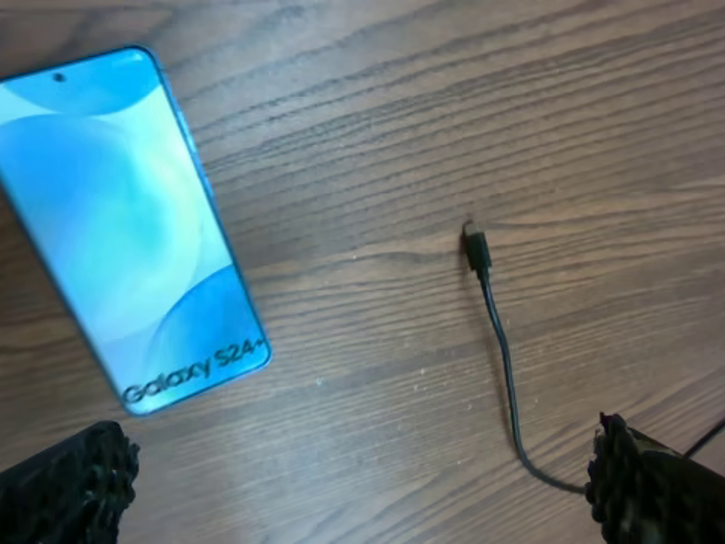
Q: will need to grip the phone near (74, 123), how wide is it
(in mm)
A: approximately 75 millimeters
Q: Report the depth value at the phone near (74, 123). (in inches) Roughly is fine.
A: approximately 8 inches
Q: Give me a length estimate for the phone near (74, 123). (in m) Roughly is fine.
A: approximately 0.15 meters
